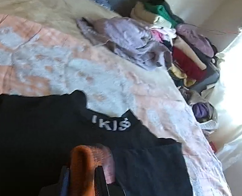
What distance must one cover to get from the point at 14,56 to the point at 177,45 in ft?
5.560

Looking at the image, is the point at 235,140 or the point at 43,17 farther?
the point at 235,140

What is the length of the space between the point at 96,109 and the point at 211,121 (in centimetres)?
156.5

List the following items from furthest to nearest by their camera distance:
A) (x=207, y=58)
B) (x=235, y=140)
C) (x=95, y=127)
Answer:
(x=207, y=58)
(x=235, y=140)
(x=95, y=127)

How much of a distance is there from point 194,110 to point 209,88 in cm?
57.1

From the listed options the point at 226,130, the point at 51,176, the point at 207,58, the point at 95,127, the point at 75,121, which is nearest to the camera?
the point at 51,176

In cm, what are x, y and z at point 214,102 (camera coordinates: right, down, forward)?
(105.8, 0.8, 187.8)

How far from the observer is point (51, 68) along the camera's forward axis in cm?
32.4

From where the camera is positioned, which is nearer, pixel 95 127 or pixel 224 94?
pixel 95 127

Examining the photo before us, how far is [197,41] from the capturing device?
1.836m

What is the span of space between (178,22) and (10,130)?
6.442 ft

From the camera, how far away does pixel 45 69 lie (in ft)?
1.021

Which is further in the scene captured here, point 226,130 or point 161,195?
point 226,130

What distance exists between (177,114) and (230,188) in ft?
4.544

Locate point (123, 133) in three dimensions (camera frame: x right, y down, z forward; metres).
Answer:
(0.005, 0.061, 0.315)

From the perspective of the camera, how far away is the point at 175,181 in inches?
12.41

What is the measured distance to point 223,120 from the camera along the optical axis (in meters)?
1.742

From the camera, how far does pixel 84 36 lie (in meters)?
0.613

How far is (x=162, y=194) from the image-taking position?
0.276 meters

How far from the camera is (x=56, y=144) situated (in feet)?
0.645

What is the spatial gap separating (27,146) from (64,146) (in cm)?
4.8

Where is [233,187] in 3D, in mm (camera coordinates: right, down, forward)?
(1137, 776, 1383)

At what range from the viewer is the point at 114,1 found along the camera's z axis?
177.8cm
